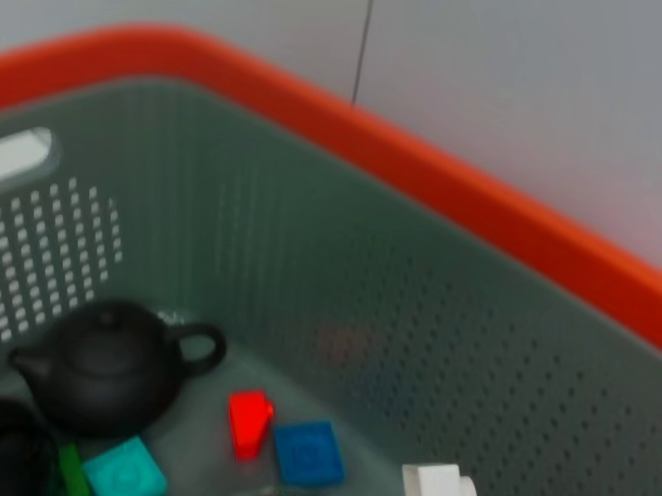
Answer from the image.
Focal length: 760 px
1. What is the longest measurement of the red block at x=250, y=408 (centimeters)? Answer in JSON.
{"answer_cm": 3.4}
2. The teapot at x=107, y=371 — how wide is it in reality (centimeters)? Answer in JSON.
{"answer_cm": 8.2}
3. will need to grip the red block at x=250, y=408, how wide is it
Answer in centimeters. Answer in JSON.
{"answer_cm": 2.0}
4. What's the distance from my viewpoint to the red block at x=250, y=408 (centimeters)? Answer in JSON.
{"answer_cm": 41.0}
